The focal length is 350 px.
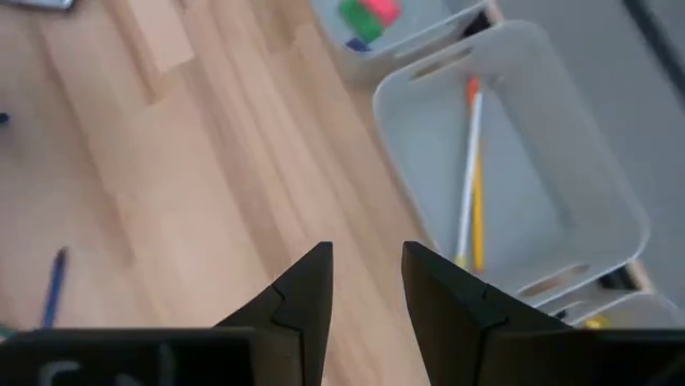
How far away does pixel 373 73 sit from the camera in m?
0.297

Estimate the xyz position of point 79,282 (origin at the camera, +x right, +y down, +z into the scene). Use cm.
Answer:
(-25.0, 8.3, 33.0)

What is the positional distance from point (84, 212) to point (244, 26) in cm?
24.4

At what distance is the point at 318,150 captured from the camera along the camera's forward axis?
337 millimetres

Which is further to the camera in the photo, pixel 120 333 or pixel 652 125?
pixel 652 125

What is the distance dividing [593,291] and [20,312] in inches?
19.63

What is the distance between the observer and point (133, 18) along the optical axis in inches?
14.05

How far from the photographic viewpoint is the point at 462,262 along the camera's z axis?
0.316 m

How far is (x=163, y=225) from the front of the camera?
0.334 meters

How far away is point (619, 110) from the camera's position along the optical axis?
1.169 ft

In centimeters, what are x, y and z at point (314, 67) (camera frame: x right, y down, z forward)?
(-2.6, -12.8, 34.6)

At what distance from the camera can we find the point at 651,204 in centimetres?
34.5

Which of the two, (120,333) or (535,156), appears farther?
(535,156)

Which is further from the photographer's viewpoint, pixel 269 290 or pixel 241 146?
pixel 241 146

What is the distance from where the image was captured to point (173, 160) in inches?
13.39

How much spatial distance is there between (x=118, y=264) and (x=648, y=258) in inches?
20.30

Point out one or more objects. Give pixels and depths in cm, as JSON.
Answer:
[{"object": "pencil bin", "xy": [599, 193], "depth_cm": 26.7}]

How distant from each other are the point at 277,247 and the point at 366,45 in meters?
0.214
